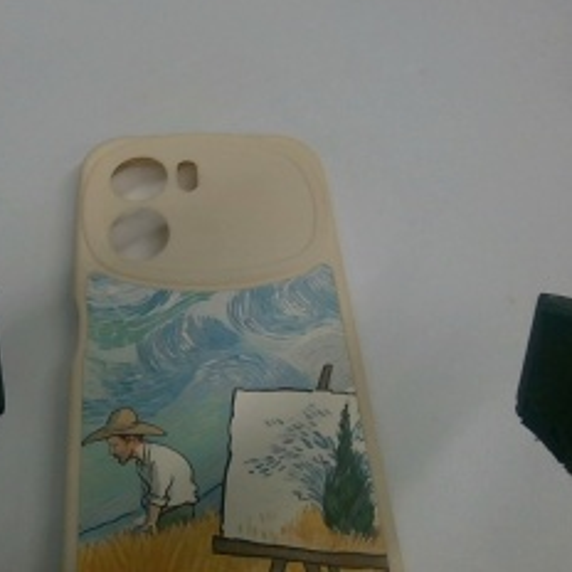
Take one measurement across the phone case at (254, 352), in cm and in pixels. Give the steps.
Actual span ~ 8.2 cm
Opposite edges: (77, 352), (361, 352)
Span in the image = 361 - 77 = 284 px
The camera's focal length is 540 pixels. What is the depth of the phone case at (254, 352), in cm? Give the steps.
Depth = focal length * actual span / span in the image = 540 * 8.2 / 284 = 15.6 cm
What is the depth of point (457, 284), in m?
0.180
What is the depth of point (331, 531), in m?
0.134
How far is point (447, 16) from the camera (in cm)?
24.2
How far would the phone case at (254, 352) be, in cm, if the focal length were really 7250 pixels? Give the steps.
Depth = focal length * actual span / span in the image = 7250 * 8.2 / 284 = 209.3 cm
